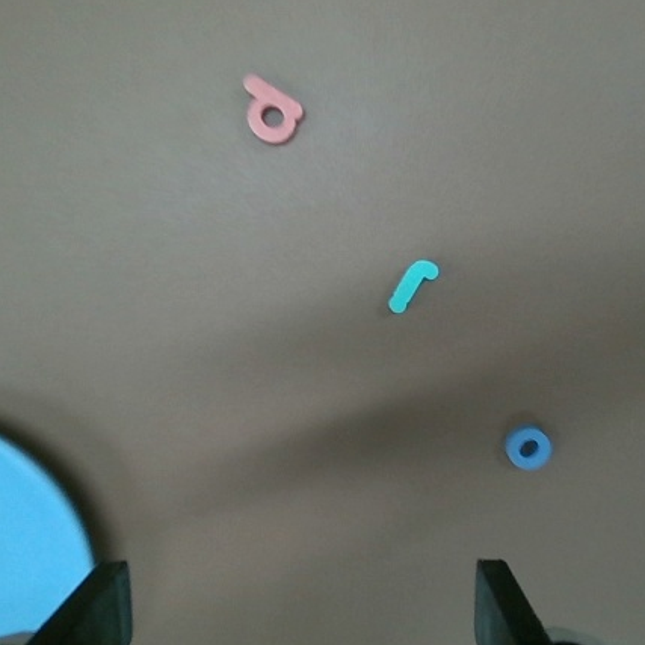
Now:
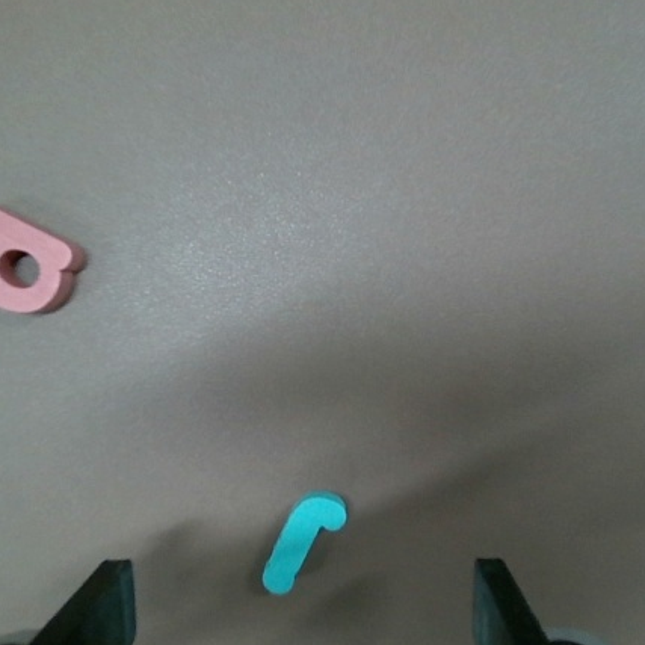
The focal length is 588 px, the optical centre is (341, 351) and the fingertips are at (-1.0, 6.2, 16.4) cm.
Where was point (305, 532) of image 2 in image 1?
[415, 279]
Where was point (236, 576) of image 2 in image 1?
[373, 302]
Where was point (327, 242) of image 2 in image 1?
[441, 117]
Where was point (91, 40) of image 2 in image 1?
out of view
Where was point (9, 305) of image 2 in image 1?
[265, 138]
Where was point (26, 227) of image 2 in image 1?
[278, 92]
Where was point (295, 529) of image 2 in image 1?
[409, 277]
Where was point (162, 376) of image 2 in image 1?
[342, 187]
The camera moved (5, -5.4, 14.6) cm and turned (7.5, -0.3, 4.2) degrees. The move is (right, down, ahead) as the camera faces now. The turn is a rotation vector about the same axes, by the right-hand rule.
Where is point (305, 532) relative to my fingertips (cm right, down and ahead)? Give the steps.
In image 1: (415, 279)
Lens distortion: small
With the camera's turn undone = (415, 279) rotated by (-7.5, 0.3, -4.2) degrees = (415, 351)
Shift in y = 351 − 532 = -181 px
Pixels from centre = 351 − 351 = 0 px
Depth = (focal length × move down − pixels from centre × move ahead) / shift = (588 × (-5.4) − 0 × 14.6) / (-181) = (-3175.2 − 0) / (-181) = -3175.2 / (-181) = 17.5 cm
Right of the camera = (x − centre x) × depth / focal length = (305 − 341) × 17.5 / 588 = -1.1 cm
Down from the camera = (y − centre y) × depth / focal length = (532 − 351) × 17.5 / 588 = 5.4 cm
From the fingertips = (right, down, depth) − fingertips = (-1.1, 5.4, 17.5) − (-1.0, 6.2, 16.4) = (-0.1, -0.8, 1.1) cm
Is that point where the fingertips would close? maybe
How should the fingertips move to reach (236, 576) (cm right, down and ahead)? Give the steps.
In image 1: (373, 302)
Lens distortion: small
With the camera's turn undone = (373, 302) rotated by (-7.5, 0.3, -4.2) degrees = (375, 377)
Shift in y = 377 − 576 = -199 px
Pixels from centre = 377 − 351 = 26 px
Depth = (focal length × move down − pixels from centre × move ahead) / shift = (588 × (-5.4) − 26 × 14.6) / (-199) = (-3175.2 − 379.6) / (-199) = -3554.8 / (-199) = 17.9 cm
Right of the camera = (x − centre x) × depth / focal length = (236 − 341) × 17.9 / 588 = -3.2 cm
Down from the camera = (y − centre y) × depth / focal length = (576 − 351) × 17.9 / 588 = 6.8 cm
From the fingertips = (right, down, depth) − fingertips = (-3.2, 6.8, 17.9) − (-1.0, 6.2, 16.4) = (-2.2, 0.6, 1.5) cm
Is that point where the fingertips would close? maybe
